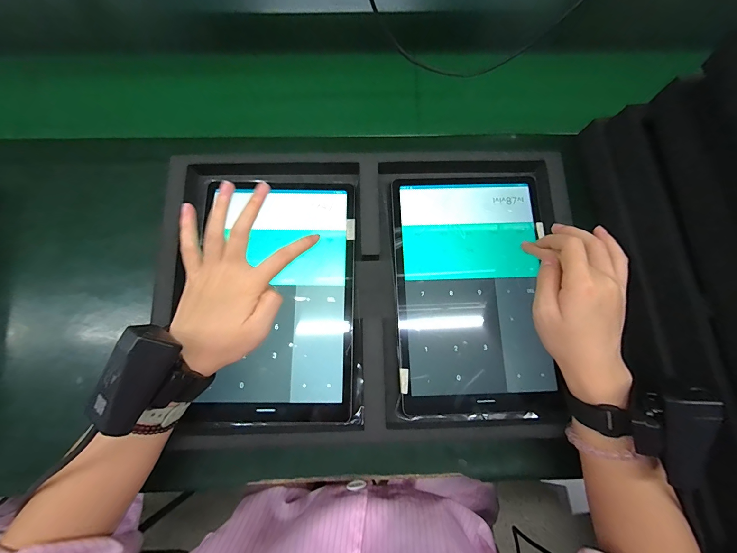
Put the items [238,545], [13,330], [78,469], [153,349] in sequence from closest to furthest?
[153,349] → [78,469] → [238,545] → [13,330]

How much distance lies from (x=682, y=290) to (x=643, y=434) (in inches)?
6.05

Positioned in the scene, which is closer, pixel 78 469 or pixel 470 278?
pixel 78 469

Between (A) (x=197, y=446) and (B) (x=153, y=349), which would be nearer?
(B) (x=153, y=349)

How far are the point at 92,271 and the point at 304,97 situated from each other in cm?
33.6

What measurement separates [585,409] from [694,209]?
200 millimetres

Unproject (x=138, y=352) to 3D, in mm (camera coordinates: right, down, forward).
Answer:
(-150, 49, 210)

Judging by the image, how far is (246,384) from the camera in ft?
1.053

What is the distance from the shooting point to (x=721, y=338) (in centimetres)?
27.9

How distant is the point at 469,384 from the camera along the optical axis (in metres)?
0.325

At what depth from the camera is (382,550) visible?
262 millimetres

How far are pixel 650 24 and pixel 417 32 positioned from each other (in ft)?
1.054

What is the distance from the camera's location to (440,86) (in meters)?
0.427

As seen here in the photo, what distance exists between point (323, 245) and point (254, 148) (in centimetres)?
15.4

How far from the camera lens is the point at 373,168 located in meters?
0.354

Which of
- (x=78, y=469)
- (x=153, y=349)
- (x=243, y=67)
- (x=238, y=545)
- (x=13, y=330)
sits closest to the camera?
(x=153, y=349)

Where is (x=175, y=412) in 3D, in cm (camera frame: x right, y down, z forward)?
(-15.7, 11.1, 26.3)

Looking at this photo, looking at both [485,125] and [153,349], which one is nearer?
[153,349]

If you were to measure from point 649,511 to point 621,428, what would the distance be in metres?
0.077

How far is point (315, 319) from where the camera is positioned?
338 mm

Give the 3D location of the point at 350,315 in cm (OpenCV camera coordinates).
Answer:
(-1.9, 4.1, 33.9)

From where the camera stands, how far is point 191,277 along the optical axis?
28.6 cm

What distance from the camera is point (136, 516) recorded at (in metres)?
0.509
